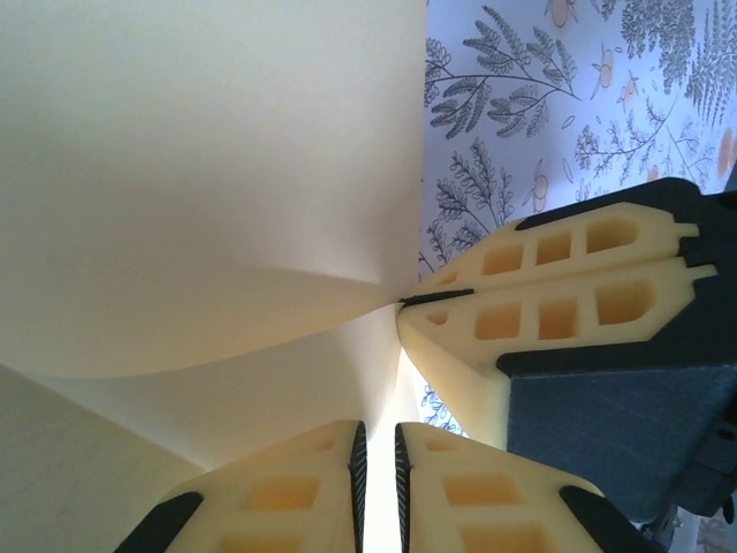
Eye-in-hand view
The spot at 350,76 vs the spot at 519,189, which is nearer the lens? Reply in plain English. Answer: The spot at 350,76 sits closer.
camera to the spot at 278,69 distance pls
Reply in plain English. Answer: Maybe 8.8 centimeters.
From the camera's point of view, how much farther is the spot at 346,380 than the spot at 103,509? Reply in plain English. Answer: Approximately 3.4 centimeters.
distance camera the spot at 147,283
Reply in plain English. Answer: Depth: 7.8 centimeters.
